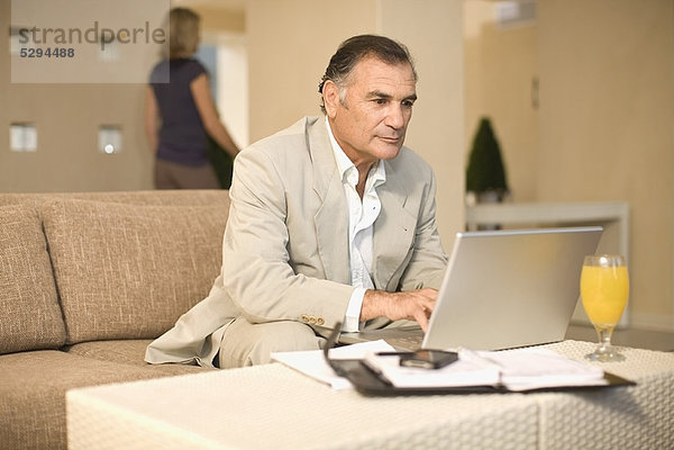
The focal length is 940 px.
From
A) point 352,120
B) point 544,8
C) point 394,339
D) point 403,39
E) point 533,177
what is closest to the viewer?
point 394,339

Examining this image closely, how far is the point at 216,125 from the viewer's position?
4676 millimetres

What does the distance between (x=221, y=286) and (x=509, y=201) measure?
12.4ft

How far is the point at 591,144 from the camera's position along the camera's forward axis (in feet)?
20.0

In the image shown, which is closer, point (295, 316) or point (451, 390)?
point (451, 390)

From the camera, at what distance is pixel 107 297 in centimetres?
263

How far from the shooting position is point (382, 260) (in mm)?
2502

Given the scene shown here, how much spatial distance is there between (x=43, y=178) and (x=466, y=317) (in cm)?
283

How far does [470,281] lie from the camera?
5.47 feet

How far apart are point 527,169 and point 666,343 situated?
328 cm

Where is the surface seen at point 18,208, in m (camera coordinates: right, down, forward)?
(-0.88, -0.05, 2.60)

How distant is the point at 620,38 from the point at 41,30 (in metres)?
3.62

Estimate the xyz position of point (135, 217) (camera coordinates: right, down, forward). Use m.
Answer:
(-0.59, -0.02, 2.77)

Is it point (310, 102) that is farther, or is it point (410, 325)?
point (310, 102)

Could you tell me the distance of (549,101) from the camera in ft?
20.8

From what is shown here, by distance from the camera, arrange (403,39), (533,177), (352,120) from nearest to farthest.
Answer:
(352,120) → (403,39) → (533,177)

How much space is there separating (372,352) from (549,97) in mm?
5074

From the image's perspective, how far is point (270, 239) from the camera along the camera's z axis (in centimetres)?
228

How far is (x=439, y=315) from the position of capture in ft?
5.48

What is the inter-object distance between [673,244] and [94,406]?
4.88 m

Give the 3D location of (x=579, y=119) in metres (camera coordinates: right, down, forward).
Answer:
(1.58, -0.69, 6.15)

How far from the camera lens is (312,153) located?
8.17 feet

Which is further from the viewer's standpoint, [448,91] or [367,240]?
[448,91]
